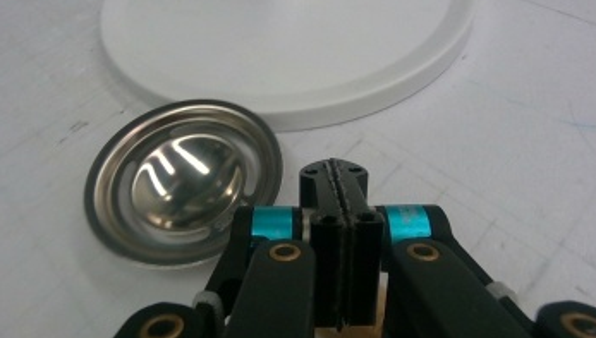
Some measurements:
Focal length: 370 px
Input: Say which is nearer to the lens: the surface at [387, 199] or the surface at [181, 100].
Output: The surface at [387, 199]
Input: Verify: the surface at [103, 83] has smaller depth from the camera than the surface at [510, 218].
Output: No
Input: When you look at this photo, can you tell me which of the two, the surface at [346, 313] or the surface at [547, 333], is positioned farther away from the camera that took it?
Output: The surface at [346, 313]
Input: Give me the depth of the surface at [289, 62]. Give it in cm.
Output: 17.1 cm
Input: how far between the surface at [387, 199] and the surface at [346, 313]
Give it in cm.
Output: 6.9 cm
